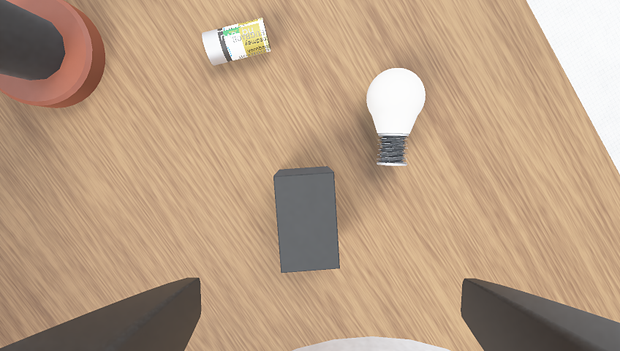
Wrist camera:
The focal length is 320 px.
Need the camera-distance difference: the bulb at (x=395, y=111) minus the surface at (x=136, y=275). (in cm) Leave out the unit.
-5.0
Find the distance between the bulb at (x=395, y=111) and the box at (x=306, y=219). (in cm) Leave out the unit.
10.6
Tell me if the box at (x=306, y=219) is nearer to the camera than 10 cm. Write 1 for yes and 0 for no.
0
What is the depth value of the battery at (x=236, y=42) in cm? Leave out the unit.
25.0
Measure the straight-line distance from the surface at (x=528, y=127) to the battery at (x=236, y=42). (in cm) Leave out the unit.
26.6
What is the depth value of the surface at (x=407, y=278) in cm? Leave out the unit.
29.9
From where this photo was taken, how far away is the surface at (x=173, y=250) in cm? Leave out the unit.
29.1
